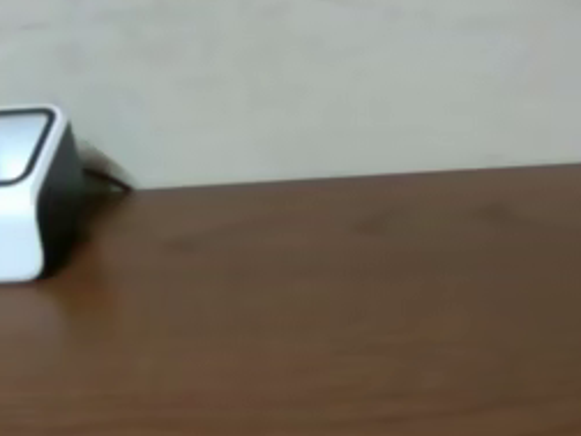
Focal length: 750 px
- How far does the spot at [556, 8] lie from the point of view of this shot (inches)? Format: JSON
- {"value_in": 21.8}
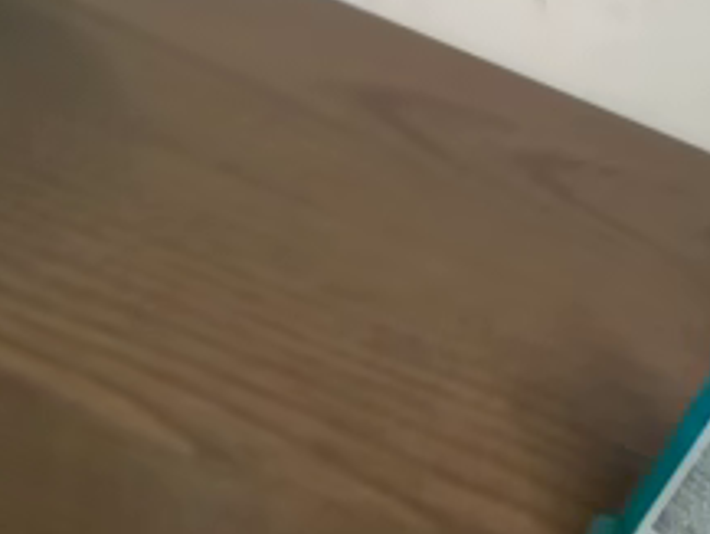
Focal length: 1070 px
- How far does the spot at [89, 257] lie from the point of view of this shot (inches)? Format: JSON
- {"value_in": 14.9}
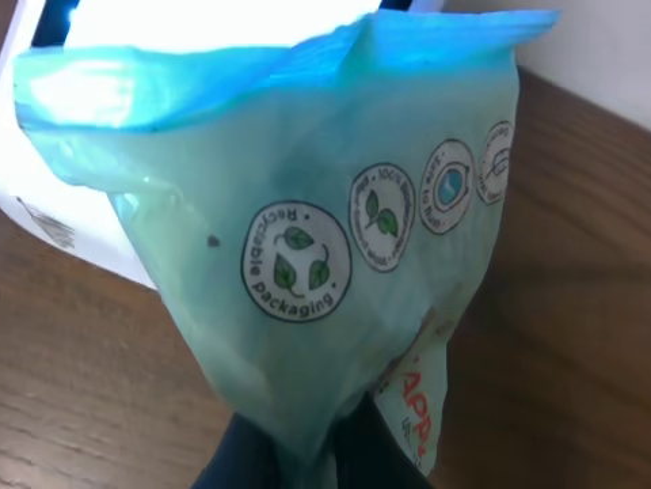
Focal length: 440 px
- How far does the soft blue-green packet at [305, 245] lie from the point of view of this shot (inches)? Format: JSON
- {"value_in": 2.7}
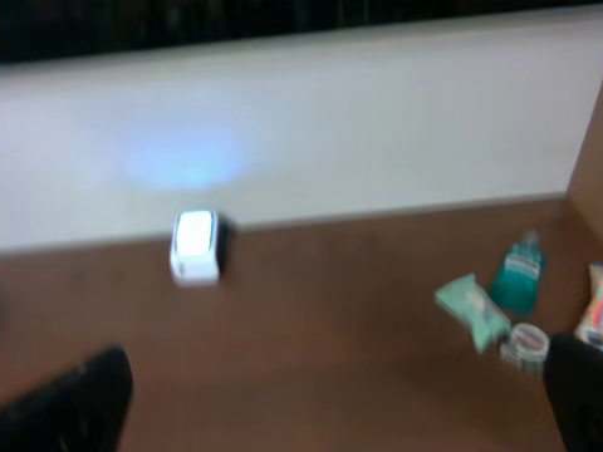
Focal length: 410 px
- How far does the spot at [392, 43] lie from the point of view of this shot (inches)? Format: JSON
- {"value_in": 26.5}
